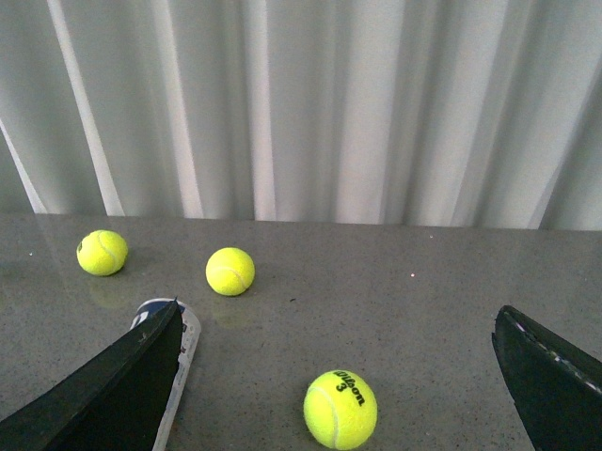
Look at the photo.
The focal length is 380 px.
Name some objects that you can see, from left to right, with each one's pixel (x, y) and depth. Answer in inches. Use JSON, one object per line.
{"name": "yellow tennis ball", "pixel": [101, 253], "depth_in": 21.1}
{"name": "yellow tennis ball", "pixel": [229, 272], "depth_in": 19.9}
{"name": "yellow tennis ball", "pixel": [340, 409], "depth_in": 12.4}

